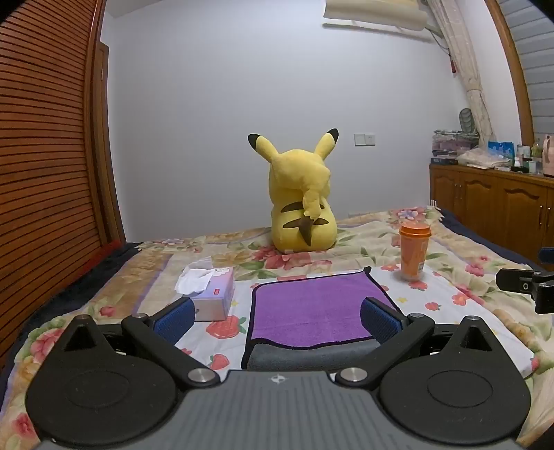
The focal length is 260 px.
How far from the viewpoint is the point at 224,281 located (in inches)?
21.49

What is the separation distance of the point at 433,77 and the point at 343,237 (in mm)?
1870

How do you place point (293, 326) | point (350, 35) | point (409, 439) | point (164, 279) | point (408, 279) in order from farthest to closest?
point (350, 35) > point (164, 279) > point (408, 279) > point (293, 326) > point (409, 439)

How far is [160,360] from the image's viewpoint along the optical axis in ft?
0.218

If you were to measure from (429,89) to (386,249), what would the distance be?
1783 mm

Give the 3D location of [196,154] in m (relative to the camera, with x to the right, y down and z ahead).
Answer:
(-0.608, -0.619, 1.728)

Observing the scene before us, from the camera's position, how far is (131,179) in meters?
1.732

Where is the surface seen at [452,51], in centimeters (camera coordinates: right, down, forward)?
(140.3, -154.4, 130.5)

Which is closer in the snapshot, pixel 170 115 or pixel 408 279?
pixel 408 279

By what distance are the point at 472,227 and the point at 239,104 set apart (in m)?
1.860

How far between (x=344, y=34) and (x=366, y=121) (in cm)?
77.8

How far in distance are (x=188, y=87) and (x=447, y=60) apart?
2260 millimetres

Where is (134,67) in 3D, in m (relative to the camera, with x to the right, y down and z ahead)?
(-1.165, -1.376, 1.464)

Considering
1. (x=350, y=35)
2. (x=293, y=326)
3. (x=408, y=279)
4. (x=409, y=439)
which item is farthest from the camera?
(x=350, y=35)

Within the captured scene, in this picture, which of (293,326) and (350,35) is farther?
(350,35)

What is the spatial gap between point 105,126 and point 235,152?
108.9cm

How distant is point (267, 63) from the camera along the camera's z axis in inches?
61.71

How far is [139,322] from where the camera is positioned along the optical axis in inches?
3.40

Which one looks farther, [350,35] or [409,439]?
[350,35]

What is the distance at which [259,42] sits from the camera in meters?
1.505

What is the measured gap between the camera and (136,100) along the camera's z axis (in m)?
1.553

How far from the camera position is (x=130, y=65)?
1451 mm

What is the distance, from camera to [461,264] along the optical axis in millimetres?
642
